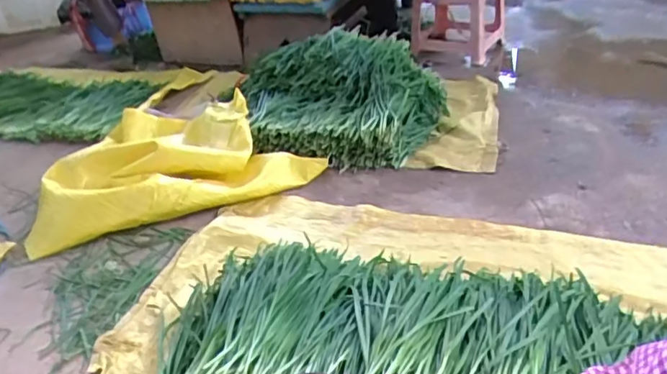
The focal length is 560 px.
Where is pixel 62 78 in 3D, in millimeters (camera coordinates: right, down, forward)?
(-915, -368, 1896)

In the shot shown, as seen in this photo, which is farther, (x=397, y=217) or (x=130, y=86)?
(x=130, y=86)

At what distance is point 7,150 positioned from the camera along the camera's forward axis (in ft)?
5.188

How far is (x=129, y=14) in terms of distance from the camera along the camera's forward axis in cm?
216.0

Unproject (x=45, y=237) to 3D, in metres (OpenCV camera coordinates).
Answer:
(-0.593, 0.105, 1.159)

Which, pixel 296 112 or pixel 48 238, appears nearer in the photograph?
pixel 48 238

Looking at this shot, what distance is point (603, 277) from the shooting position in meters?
0.984

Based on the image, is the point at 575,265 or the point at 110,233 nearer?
the point at 575,265

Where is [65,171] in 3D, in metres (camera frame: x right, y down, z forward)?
(-0.608, -0.035, 1.278)

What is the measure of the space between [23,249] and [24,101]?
2.461 feet

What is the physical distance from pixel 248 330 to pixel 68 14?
1815 mm

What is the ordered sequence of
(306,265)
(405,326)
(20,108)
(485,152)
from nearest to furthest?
(405,326) < (306,265) < (485,152) < (20,108)

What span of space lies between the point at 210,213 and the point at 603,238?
809mm

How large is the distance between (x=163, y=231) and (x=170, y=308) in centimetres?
25.5

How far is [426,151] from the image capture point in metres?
1.473

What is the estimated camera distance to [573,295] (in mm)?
856

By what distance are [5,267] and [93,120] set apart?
54.7cm

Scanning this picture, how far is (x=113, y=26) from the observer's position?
6.490ft

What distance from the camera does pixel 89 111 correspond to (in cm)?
161.7

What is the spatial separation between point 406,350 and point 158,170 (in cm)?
76.4

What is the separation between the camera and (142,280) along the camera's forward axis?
3.553 feet

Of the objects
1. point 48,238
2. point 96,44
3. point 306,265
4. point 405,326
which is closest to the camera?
point 405,326

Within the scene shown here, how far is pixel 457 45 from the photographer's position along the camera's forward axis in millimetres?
2167
